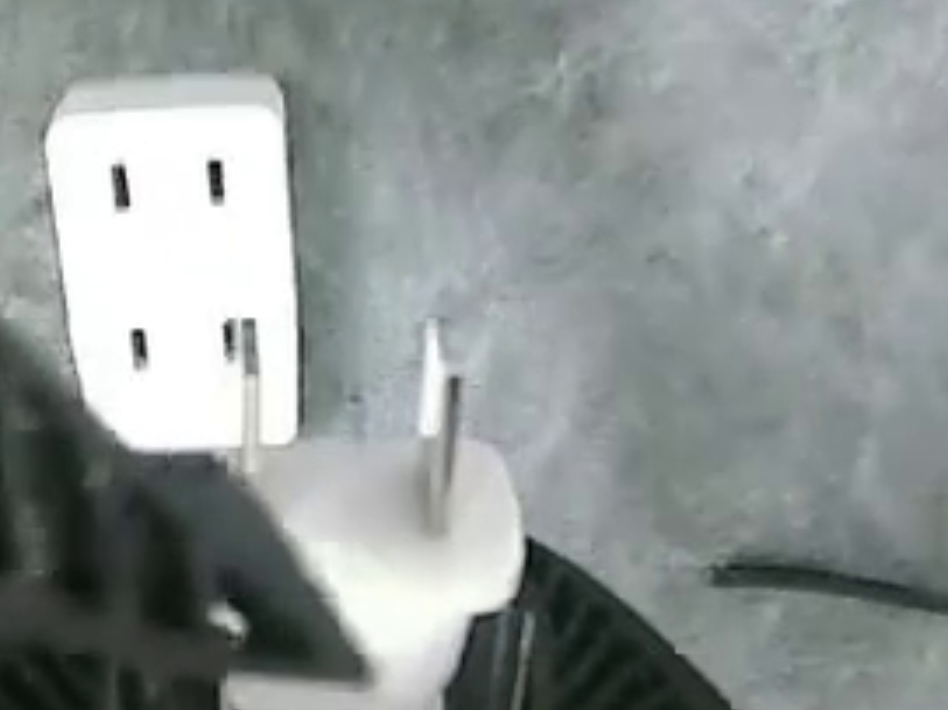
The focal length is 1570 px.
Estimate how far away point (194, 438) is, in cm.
21.3
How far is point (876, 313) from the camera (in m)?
0.234
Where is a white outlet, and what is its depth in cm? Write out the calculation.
Pixel: (166, 169)
Edges: (61, 272), (292, 256)
Size in the image = √((292 − 61)² + (272 − 256)²) = 232 px
Actual size ≈ 2.9 cm
Depth = focal length × actual size ÷ size in the image = 1570 × 2.9 ÷ 232 = 19.6 cm
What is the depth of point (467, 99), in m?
0.216
